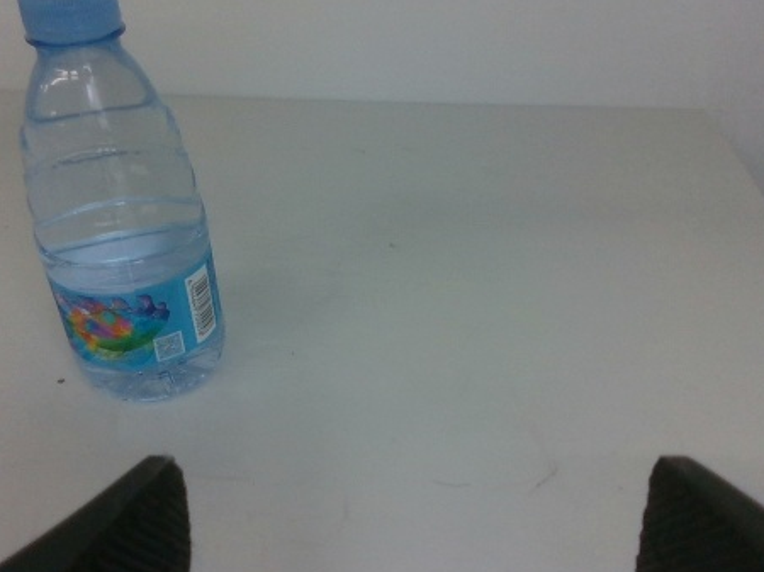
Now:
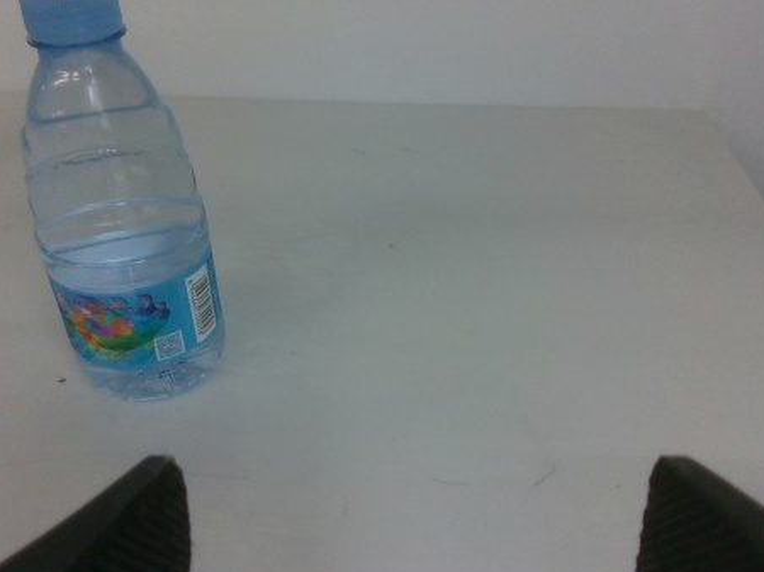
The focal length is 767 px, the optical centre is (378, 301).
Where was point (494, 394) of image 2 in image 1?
[496, 394]
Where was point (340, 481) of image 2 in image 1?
[341, 482]
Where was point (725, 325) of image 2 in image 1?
[727, 324]
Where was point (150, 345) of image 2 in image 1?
[149, 345]
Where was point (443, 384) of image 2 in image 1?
[444, 384]
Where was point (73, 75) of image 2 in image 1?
[72, 74]
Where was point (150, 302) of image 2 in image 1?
[149, 303]
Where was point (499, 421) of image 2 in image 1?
[501, 422]
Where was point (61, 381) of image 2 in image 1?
[60, 381]
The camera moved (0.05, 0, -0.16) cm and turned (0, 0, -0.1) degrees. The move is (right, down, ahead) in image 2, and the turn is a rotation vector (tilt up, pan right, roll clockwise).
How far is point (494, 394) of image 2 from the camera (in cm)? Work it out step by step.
In image 1: (496, 394)
Lens distortion: small
Corrected for the turn = (496, 394) rotated by (0, 0, 0.1) degrees = (496, 394)
Disparity in x = 496 - 494 = 2 px, too small to triangulate
Depth by eye: about 34.3 cm
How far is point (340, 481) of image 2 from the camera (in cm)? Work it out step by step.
In image 1: (341, 482)
Lens distortion: small
Corrected for the turn = (341, 482) rotated by (0, 0, 0.1) degrees = (341, 482)
Disparity in x = 341 - 340 = 1 px, too small to triangulate
Depth by eye: about 30.3 cm
